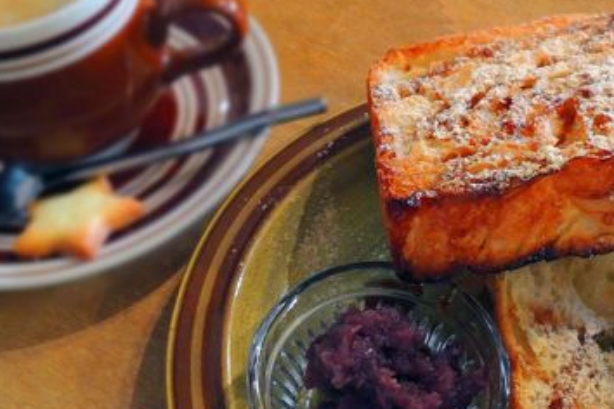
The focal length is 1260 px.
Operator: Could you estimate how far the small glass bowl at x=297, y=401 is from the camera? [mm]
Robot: Approximately 389 mm
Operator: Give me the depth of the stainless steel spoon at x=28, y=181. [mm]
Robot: Approximately 437 mm
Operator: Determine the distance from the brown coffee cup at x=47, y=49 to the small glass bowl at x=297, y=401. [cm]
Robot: Approximately 14.0 cm
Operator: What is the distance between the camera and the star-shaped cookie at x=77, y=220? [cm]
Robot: Approximately 42.1 cm
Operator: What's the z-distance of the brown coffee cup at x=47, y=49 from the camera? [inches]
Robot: Approximately 16.1 in
